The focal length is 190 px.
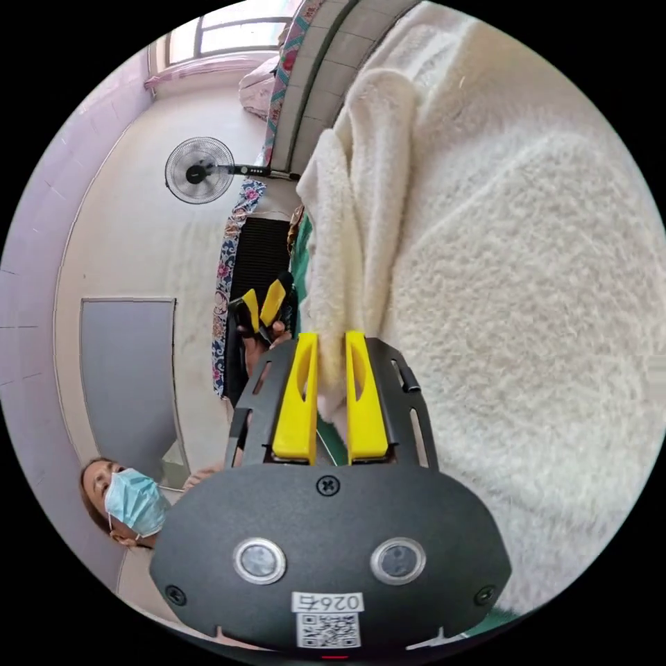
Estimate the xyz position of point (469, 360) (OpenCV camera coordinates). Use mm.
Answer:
(76, 13, 93)

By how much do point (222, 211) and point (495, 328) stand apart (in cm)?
176.0

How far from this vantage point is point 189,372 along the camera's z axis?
3.960 feet

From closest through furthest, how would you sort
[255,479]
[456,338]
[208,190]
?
[255,479] → [456,338] → [208,190]

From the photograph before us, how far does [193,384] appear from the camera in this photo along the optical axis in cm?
121.5

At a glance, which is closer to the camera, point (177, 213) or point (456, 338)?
point (456, 338)

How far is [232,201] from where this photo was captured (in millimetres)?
1202

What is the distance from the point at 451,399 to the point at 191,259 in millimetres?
1678

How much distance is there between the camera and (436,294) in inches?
4.60

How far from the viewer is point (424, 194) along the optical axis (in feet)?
0.367

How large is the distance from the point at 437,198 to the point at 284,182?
5.874ft

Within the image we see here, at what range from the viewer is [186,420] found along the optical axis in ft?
3.867

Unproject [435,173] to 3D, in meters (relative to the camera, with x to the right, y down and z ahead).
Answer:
(0.073, -0.116, 0.099)

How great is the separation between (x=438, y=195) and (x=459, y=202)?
2.0 centimetres

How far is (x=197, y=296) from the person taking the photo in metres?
1.211

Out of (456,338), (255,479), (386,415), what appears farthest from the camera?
(456,338)

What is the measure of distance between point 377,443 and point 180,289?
64.76 inches

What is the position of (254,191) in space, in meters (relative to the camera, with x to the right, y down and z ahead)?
(-0.622, -1.136, 1.197)

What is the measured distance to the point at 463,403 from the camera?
9.4 centimetres

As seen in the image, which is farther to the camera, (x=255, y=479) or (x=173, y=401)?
(x=173, y=401)

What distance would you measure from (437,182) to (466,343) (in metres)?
0.112

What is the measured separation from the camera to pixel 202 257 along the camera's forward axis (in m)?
1.193

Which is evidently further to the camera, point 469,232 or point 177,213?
point 177,213
